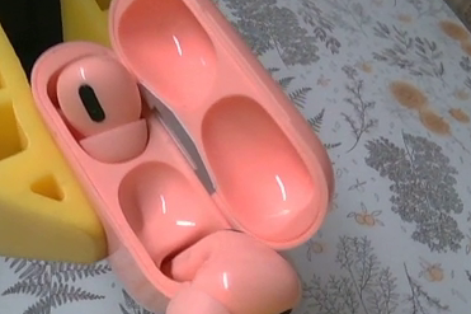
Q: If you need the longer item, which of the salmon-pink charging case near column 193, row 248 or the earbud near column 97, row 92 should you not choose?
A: the earbud
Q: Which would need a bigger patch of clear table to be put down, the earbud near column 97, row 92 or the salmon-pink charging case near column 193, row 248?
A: the salmon-pink charging case
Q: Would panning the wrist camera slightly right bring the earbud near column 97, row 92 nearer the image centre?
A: no
